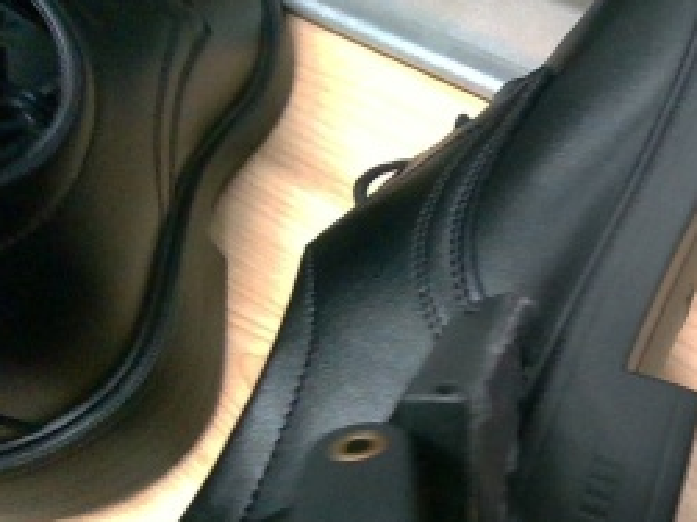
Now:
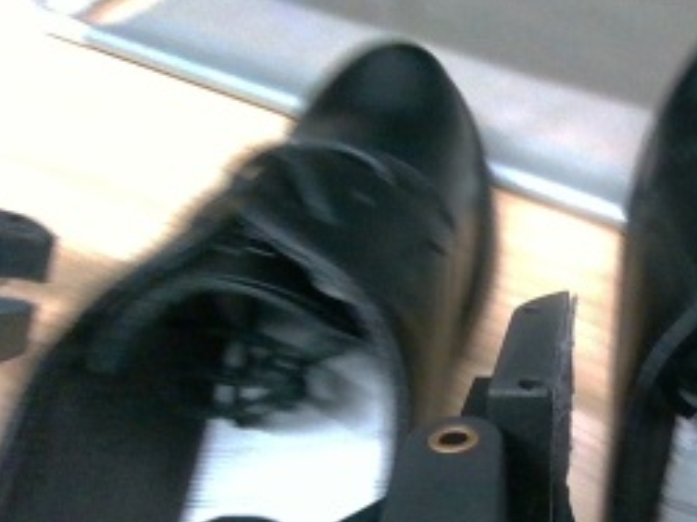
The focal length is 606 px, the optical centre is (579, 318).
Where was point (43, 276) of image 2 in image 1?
hidden
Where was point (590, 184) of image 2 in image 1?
hidden
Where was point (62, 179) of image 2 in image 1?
hidden
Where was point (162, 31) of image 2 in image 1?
out of view
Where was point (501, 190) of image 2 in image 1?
hidden
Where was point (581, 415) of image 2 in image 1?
hidden
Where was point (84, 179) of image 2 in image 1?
hidden
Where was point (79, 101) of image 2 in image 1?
hidden
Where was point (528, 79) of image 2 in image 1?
hidden
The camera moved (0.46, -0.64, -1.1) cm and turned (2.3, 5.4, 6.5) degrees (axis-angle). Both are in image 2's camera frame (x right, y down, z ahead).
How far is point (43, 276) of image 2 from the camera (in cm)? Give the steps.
In image 1: hidden, so can't triangulate
Estimated depth ≈ 20.4 cm
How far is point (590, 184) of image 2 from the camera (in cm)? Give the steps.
In image 1: hidden, so can't triangulate
Estimated depth ≈ 27.3 cm
